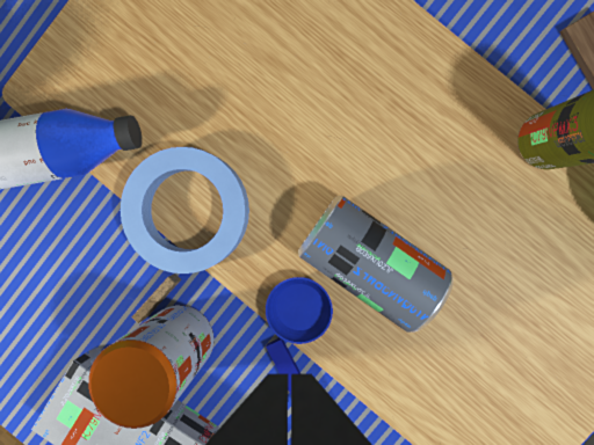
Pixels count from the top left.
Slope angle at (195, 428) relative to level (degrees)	90
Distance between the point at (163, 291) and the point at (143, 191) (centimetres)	9.4
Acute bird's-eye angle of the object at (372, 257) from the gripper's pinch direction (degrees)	34
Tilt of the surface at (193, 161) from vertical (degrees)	90
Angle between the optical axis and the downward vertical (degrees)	4
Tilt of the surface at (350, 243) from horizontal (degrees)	7
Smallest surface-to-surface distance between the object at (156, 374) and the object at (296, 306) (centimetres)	5.7
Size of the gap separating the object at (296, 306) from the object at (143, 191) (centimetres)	5.2
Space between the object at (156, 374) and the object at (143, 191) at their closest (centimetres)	3.5
